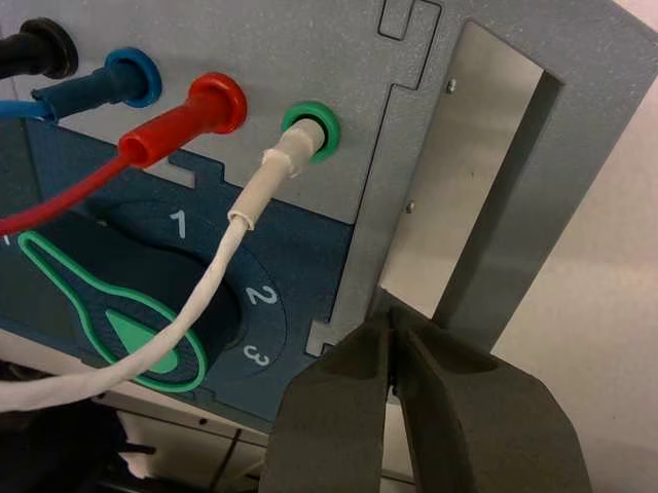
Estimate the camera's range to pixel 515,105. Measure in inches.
6.5

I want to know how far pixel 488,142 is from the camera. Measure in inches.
6.9

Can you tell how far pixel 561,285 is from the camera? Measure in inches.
7.9

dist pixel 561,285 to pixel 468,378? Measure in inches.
5.7

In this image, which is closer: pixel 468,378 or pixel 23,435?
pixel 468,378

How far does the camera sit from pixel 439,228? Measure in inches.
8.1

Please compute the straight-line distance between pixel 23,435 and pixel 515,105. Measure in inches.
22.2

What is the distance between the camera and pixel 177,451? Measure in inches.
21.8

